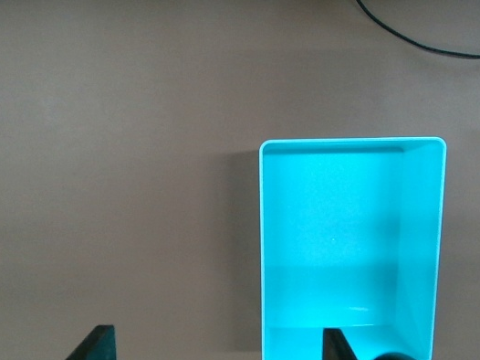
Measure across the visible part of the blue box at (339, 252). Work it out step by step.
Real size ≈ 25.5 cm
Edges: (261, 254), (438, 251)
Apparent size = sqrt((438 - 261)^2 + (254 - 251)^2) = 177 px
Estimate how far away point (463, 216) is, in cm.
56.6
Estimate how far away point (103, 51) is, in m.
0.526
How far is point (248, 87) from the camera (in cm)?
53.5
